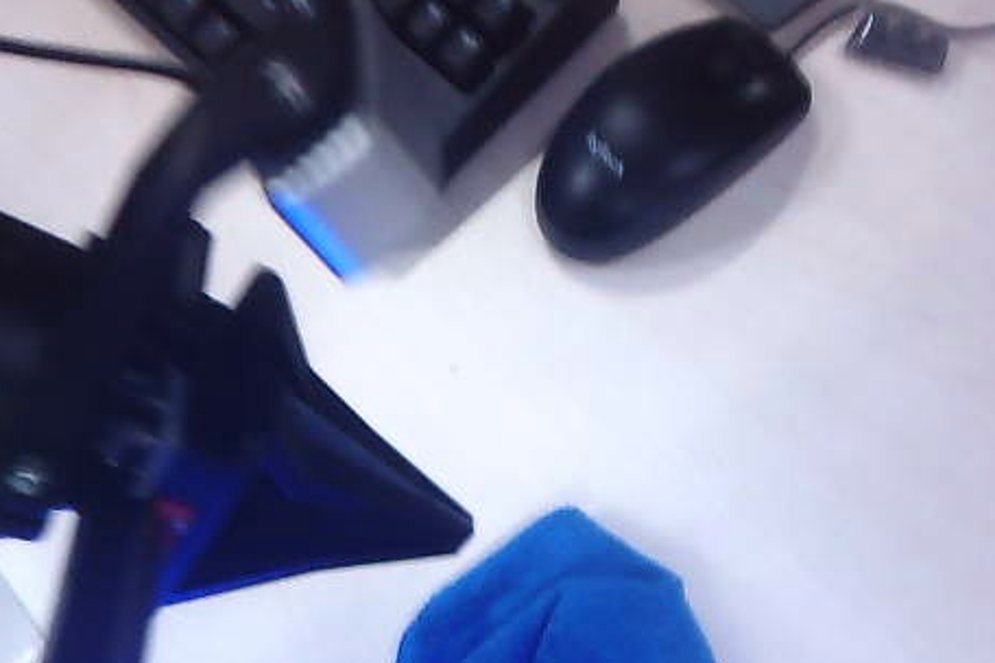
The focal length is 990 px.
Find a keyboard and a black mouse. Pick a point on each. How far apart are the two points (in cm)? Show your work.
Keyboard: pixel (468, 38), depth ≈ 37.2 cm
Black mouse: pixel (686, 112), depth ≈ 35.7 cm
Gap across the image ≈ 8.5 cm
Depth gap = 37.2 - 35.7 = 1.5 cm
Distance = √(gap across the image² + depth gap²) = √(8.5² + 1.5²) = 8.6 cm
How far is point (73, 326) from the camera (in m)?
0.188
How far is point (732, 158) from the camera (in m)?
0.356
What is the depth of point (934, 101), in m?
0.374
